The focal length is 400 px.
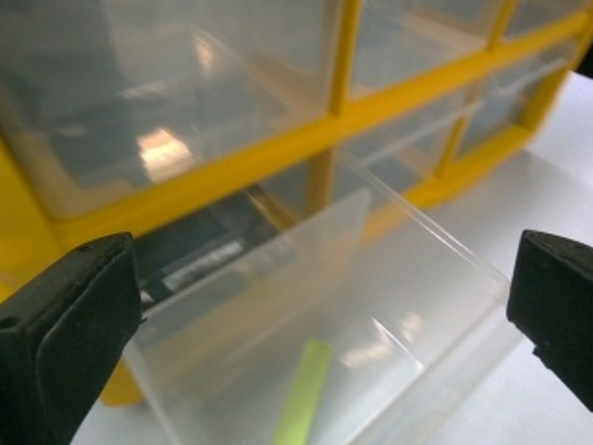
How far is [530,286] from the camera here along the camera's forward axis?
86 millimetres

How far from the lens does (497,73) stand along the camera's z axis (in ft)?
0.805

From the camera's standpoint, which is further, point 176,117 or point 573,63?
point 573,63

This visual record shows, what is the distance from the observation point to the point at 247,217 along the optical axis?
0.273 m

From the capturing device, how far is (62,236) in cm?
12.0

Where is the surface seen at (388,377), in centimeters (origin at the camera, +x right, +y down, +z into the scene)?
(5.0, 8.4, 22.0)

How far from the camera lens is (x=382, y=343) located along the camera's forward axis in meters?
0.233

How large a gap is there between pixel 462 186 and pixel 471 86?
0.100 metres

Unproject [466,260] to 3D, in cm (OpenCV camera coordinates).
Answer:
(6.3, 1.4, 15.1)

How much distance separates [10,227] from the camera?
103 mm

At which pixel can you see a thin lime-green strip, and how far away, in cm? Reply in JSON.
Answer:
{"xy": [304, 390], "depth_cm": 18.4}

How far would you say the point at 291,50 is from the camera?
143 millimetres

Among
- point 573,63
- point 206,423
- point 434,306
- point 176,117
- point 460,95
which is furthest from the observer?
point 573,63

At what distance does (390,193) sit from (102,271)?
4.88 inches

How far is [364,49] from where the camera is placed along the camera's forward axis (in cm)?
16.8

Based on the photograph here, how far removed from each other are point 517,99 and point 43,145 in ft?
1.102

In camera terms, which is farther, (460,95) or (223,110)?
(460,95)

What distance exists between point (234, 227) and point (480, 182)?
21.0cm
